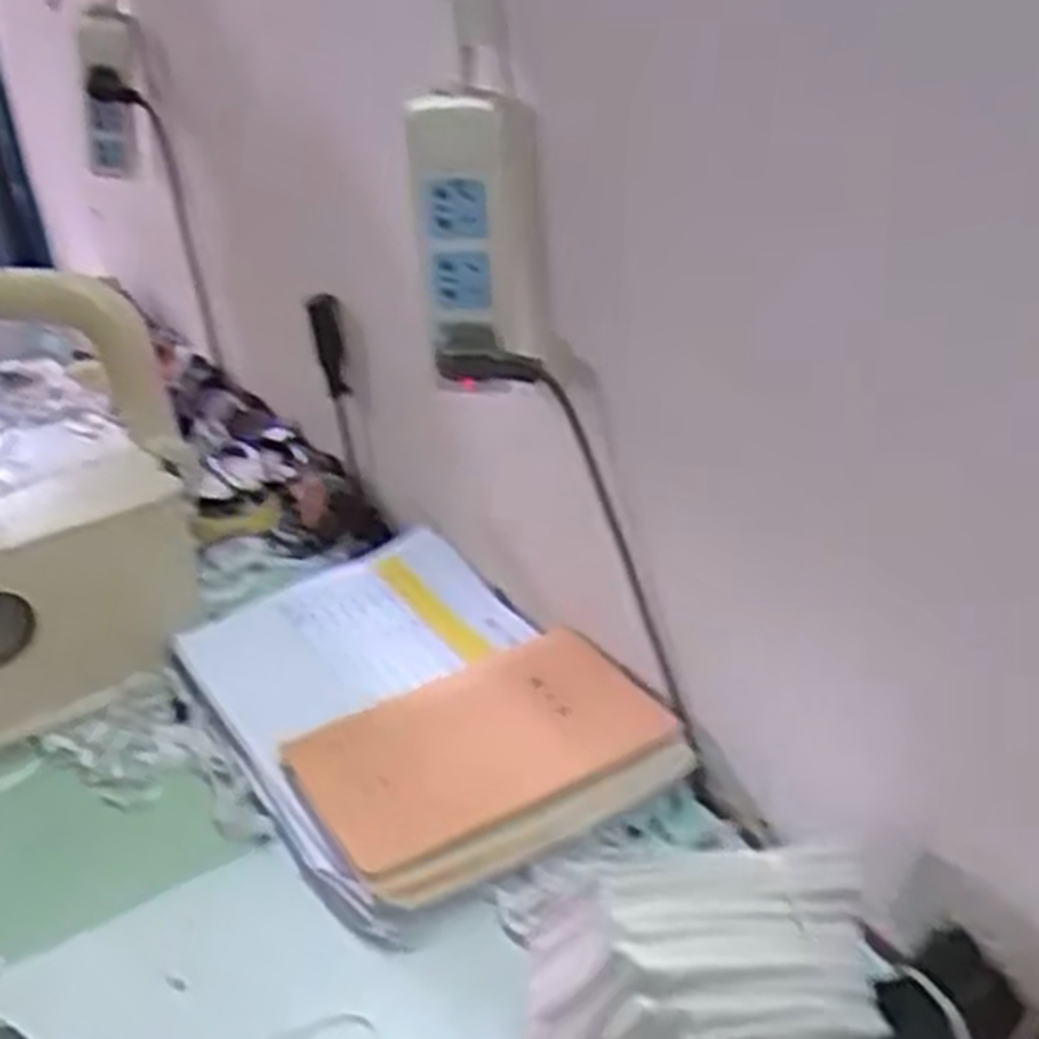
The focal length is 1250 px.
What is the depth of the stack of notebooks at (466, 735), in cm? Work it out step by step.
Endpoints: (301, 872), (643, 685)
Physical span ~ 25.1 cm
Span in the image = sqrt((643 - 301)**2 + (872 - 685)**2) = 390 px
Depth = focal length * physical span / span in the image = 1250 * 25.1 / 390 = 80.4 cm
